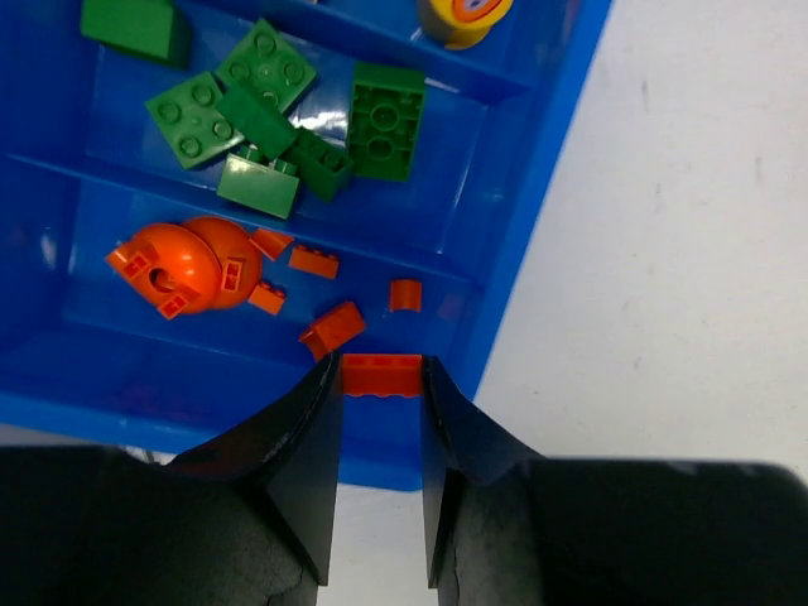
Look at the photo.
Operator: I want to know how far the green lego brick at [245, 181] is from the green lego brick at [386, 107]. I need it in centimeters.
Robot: 7.0 centimeters
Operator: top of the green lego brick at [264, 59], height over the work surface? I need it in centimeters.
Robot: 2.9 centimeters
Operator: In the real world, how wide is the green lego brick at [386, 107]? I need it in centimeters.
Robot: 3.2 centimeters
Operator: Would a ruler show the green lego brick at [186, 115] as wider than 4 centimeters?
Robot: No
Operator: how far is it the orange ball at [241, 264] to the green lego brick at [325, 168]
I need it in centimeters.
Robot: 6.1 centimeters
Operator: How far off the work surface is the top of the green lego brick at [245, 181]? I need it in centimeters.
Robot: 3.8 centimeters
